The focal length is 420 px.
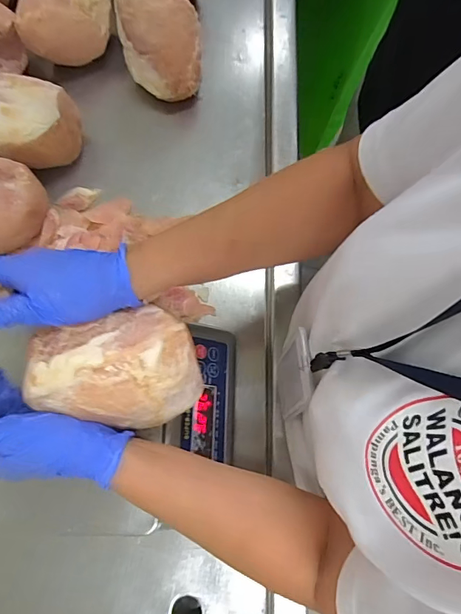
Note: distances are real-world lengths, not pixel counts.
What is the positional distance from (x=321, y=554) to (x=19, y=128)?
0.593 metres

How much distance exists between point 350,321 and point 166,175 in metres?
0.443

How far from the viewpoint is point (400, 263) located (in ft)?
0.797

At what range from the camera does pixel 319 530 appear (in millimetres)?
311

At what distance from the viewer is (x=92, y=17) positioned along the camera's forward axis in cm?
63.9

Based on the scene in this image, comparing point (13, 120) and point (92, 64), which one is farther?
point (92, 64)

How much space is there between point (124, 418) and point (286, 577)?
0.583 ft

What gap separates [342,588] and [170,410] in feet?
0.636

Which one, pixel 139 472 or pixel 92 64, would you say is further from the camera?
pixel 92 64

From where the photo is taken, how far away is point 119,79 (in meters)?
0.684

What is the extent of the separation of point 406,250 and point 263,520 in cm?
22.3

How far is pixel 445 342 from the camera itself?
21.4cm

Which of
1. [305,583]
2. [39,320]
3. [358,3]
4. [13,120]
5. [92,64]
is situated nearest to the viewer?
[305,583]

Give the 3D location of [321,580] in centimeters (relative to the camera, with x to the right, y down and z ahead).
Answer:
(6.7, 20.3, 29.5)

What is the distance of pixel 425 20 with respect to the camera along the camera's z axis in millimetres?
544

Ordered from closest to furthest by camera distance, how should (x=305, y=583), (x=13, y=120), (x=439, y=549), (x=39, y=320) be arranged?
1. (x=439, y=549)
2. (x=305, y=583)
3. (x=39, y=320)
4. (x=13, y=120)

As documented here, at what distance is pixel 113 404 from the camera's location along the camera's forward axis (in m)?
0.338

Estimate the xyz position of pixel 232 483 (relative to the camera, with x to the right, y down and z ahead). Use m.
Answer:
(0.001, 0.146, 0.334)

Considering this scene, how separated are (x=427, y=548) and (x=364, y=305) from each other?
0.137m

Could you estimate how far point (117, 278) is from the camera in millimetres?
343

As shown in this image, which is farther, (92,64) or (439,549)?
(92,64)

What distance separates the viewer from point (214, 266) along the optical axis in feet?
1.177

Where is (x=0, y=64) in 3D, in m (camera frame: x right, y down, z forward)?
(-0.350, -0.363, 0.666)
